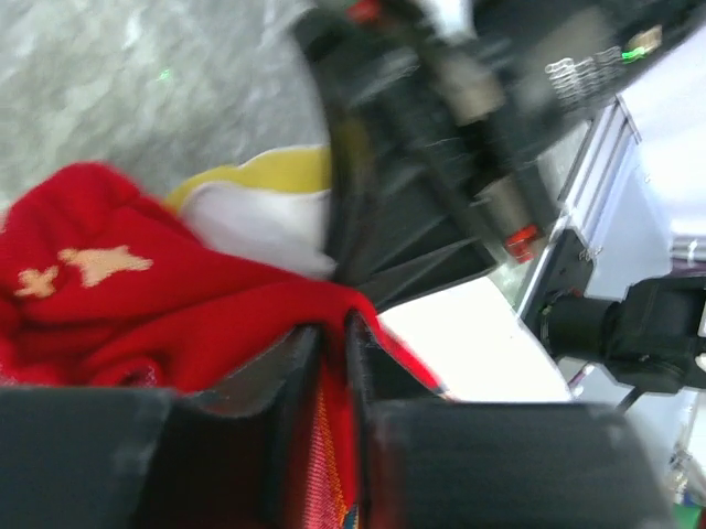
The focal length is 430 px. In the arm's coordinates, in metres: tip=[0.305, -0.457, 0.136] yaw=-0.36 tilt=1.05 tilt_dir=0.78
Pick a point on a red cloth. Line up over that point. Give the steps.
Red cloth: at (116, 300)
Spot straight below the gripper: (222, 301)
Gap right in the image ≈ -0.063 m
Gap up in the image ≈ 0.006 m
Image right, in the arm's axes = (cos(yaw), sin(yaw)) = (cos(-0.36), sin(-0.36)) = (0.936, -0.352)
Image up, in the arm's axes = (-sin(yaw), cos(yaw)) = (0.352, 0.936)
Move = gap right × image right + gap up × image up = -0.063 × (0.936, -0.352) + 0.006 × (0.352, 0.936) = (-0.057, 0.028) m
New position = tip + move = (0.305, -0.457) + (-0.057, 0.028) = (0.248, -0.429) m
Length of the move = √((-0.057)² + 0.028²) = 0.064 m
Lined up to begin with (within 0.02 m)? 0.064 ≥ 0.02, so no
